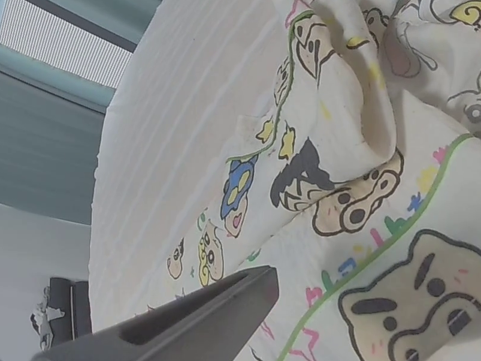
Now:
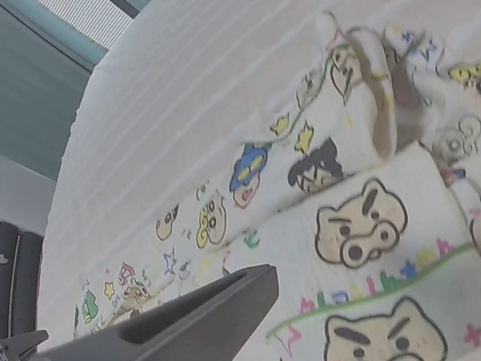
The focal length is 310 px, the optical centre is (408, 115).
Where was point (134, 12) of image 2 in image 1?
[134, 48]
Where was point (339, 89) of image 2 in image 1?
[310, 70]
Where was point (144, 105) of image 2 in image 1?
[148, 136]
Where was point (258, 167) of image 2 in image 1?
[245, 186]
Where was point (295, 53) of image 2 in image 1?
[275, 45]
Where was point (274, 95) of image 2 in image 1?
[260, 97]
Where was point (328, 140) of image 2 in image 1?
[307, 142]
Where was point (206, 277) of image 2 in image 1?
hidden
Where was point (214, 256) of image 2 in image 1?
hidden
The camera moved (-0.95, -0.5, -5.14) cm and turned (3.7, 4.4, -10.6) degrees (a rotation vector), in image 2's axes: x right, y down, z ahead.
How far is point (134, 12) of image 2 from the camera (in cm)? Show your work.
In image 1: (134, 48)
Lens distortion: too large to triangulate
Estimated depth: about 126.7 cm
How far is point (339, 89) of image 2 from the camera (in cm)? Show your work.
In image 1: (310, 70)
Lens distortion: small
With the camera's turn undone = (310, 70) rotated by (-3.7, -4.4, 10.6) degrees = (293, 70)
Parallax in x = 293 - 339 = -46 px
Pixels from centre = 293 - 408 = -115 px
Depth = (focal length * move right - pixels from centre * move ahead) / parallax = (310 * (-0.95) - (-115) * (-5.14)) / (-46) = (-294.5 - 591.1) / (-46) = -885.6 / (-46) = 19.3 cm
